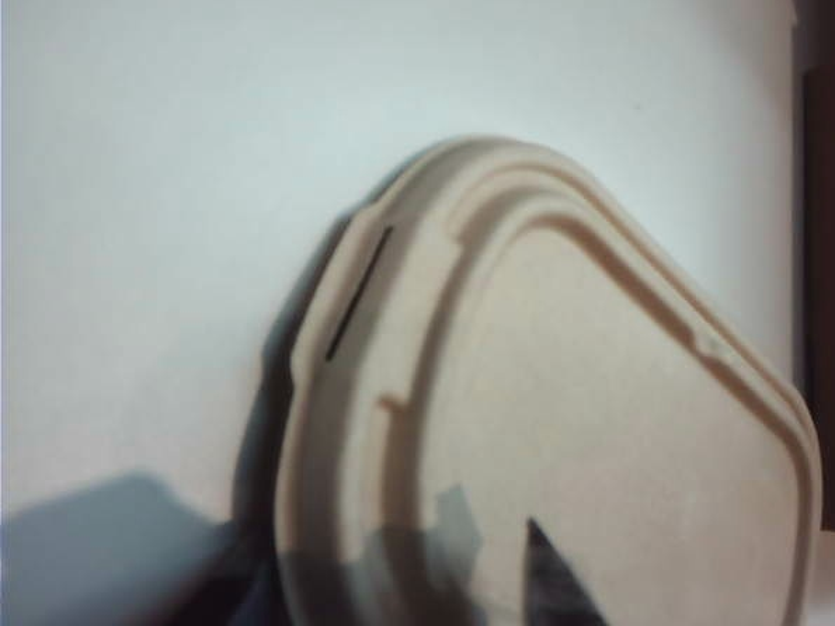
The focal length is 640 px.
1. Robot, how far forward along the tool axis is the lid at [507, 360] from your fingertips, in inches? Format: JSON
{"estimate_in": 1.6}
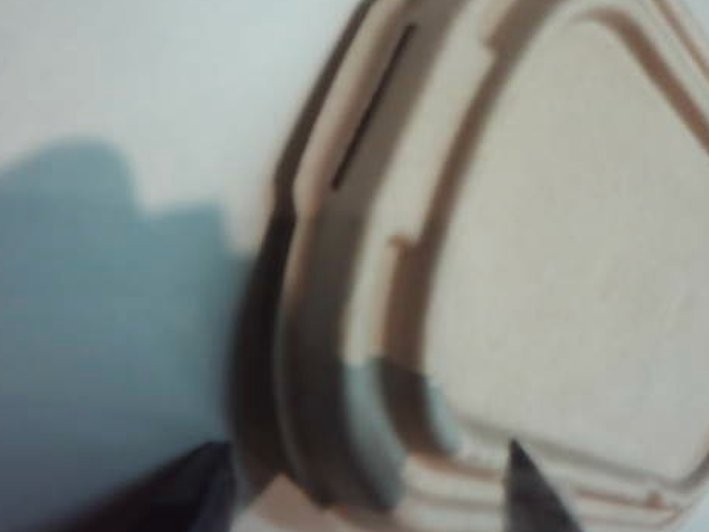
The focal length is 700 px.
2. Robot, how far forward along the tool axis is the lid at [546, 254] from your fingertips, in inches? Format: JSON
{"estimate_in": 1.8}
